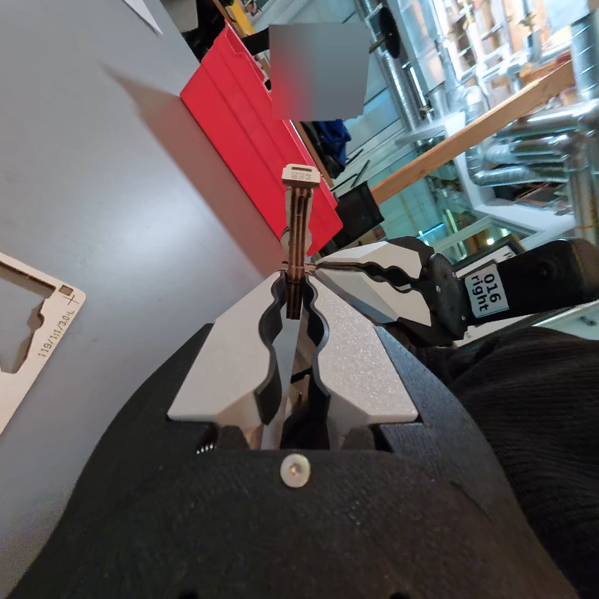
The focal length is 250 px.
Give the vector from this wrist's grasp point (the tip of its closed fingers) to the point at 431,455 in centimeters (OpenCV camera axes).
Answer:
(3.0, 5.0, -9.6)

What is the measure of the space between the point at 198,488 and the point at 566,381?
11.50 inches

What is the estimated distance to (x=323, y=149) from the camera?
5.118 feet

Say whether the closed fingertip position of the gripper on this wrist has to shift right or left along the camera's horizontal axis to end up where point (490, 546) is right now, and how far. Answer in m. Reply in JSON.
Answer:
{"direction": "right", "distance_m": 0.031}

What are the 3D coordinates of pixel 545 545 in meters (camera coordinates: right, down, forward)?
(0.148, 0.148, 0.151)

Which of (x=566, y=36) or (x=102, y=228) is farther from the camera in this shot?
(x=566, y=36)

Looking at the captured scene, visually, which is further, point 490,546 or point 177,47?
point 177,47

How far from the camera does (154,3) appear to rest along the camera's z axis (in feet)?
1.461

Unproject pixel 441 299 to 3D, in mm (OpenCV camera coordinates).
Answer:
(113, 0, 200)

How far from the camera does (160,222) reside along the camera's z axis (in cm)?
19.4

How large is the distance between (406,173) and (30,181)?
9.790ft

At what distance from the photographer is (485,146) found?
10.818ft

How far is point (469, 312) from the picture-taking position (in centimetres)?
22.4

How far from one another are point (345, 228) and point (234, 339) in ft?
8.699

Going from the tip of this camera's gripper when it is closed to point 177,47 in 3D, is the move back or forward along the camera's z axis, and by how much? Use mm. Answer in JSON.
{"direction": "forward", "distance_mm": 285}

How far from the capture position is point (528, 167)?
2803mm

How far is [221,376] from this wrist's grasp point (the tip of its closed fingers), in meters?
0.090

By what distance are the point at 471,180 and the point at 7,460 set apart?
4838mm

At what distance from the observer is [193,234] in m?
0.222

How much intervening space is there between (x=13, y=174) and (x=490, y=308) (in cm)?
31.4

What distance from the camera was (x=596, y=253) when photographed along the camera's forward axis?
158 millimetres

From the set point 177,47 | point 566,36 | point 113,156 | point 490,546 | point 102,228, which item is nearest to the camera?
point 490,546

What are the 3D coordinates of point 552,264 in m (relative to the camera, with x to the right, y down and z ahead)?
(0.170, -0.023, 0.169)

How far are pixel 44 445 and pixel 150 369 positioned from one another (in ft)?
0.158

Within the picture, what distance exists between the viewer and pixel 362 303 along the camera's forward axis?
0.160 meters

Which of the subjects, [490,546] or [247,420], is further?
[247,420]

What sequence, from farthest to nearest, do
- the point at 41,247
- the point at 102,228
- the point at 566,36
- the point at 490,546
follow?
the point at 566,36 → the point at 102,228 → the point at 41,247 → the point at 490,546
